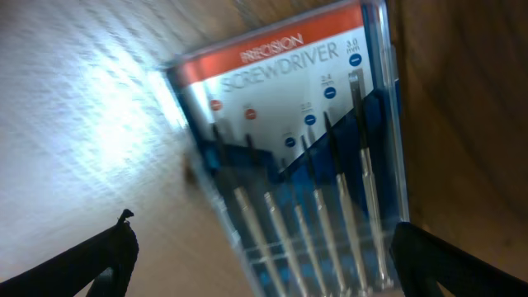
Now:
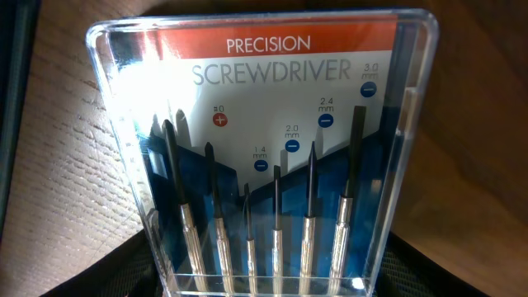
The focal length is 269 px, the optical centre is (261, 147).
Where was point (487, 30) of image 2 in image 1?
out of view
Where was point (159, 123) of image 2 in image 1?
moved
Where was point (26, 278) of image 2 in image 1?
out of view
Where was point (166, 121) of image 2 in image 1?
moved
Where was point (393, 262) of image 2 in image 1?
on the gripper
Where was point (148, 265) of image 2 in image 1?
on the gripper
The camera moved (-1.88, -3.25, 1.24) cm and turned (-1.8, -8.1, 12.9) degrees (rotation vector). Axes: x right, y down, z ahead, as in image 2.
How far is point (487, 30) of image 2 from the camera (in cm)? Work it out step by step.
In image 1: out of view, so can't triangulate
Depth ≈ 6.5 cm
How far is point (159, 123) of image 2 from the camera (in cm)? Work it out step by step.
In image 1: it moved, so can't triangulate
Depth ≈ 6.1 cm
